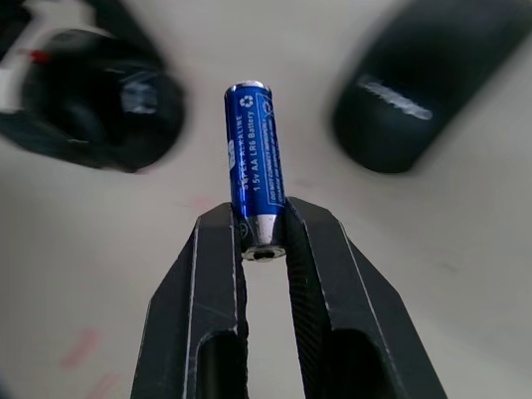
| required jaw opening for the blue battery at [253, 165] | 1.3 centimeters. |
